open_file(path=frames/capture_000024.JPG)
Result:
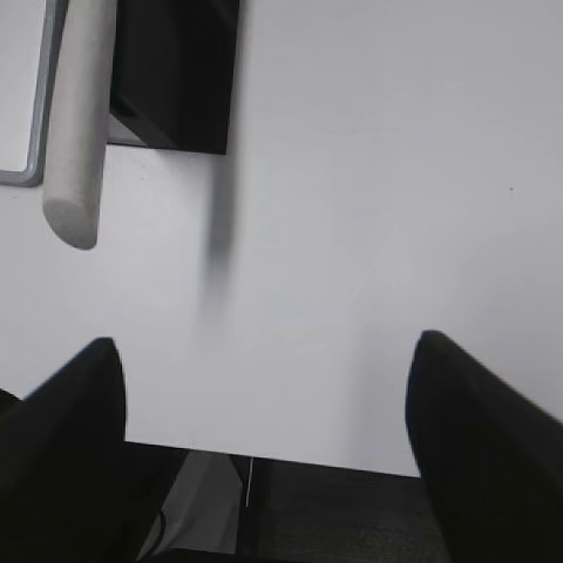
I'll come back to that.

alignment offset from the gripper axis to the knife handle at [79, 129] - left 70 mm, up 27 mm
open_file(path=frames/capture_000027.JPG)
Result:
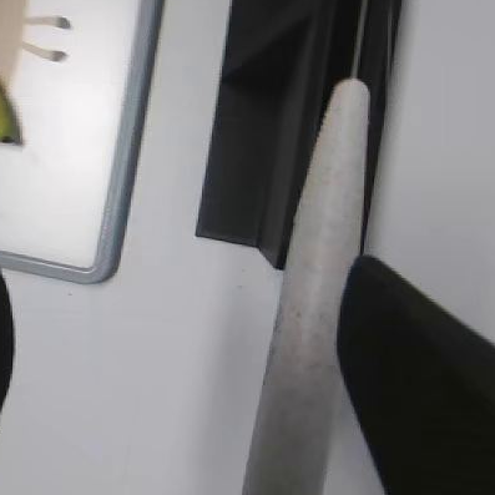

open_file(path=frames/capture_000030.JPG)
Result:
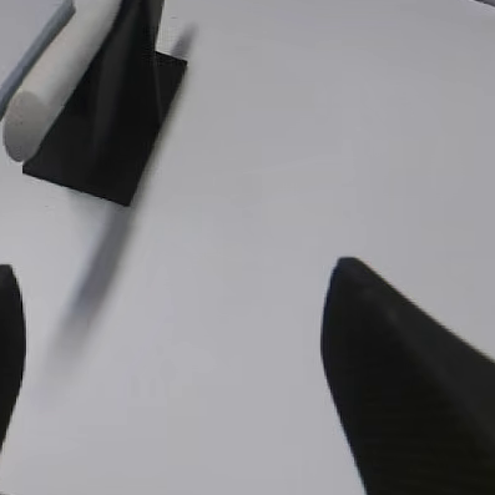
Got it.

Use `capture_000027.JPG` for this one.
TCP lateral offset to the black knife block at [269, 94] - right 47 mm
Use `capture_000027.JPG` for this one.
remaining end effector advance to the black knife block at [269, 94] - 180 mm
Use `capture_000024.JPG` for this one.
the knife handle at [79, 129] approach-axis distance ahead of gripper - 125 mm
